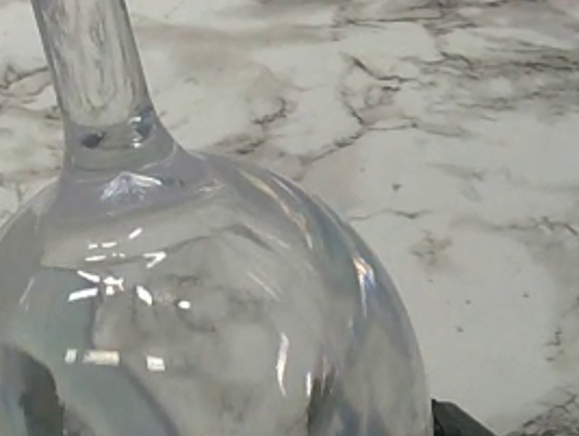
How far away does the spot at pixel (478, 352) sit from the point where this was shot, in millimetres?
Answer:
292 millimetres
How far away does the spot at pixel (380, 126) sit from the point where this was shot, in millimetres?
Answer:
366 millimetres
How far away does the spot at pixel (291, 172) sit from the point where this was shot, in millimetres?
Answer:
350 millimetres
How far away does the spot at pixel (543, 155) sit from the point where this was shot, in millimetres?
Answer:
354 millimetres
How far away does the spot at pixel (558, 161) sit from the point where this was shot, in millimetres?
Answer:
351 millimetres
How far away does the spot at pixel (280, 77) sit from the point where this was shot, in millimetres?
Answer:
389 millimetres
